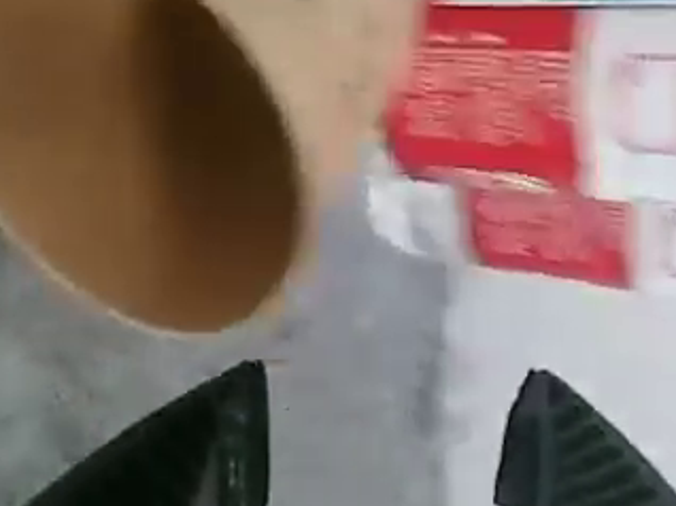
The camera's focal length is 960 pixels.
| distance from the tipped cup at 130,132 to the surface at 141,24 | 2.3 centimetres. |
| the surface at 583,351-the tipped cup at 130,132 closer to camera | The tipped cup at 130,132. |
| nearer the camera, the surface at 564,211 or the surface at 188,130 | The surface at 188,130. |
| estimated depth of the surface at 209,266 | 18.9 centimetres. |
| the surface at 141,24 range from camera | 20.4 centimetres. |
